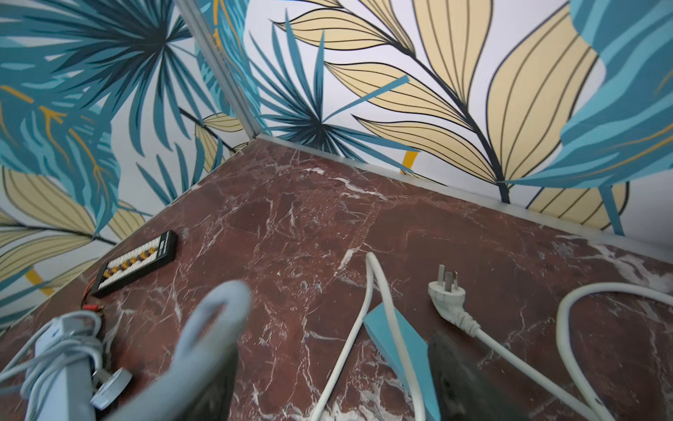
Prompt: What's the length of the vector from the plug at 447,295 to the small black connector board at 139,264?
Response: Roughly 50.2 cm

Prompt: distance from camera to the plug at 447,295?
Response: Roughly 23.8 cm

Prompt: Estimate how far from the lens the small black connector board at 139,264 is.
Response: Roughly 42.7 cm

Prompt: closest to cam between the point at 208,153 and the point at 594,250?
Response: The point at 594,250

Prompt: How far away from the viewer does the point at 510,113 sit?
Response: Roughly 27.5 cm

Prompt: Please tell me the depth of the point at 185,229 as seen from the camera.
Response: Roughly 48.3 cm

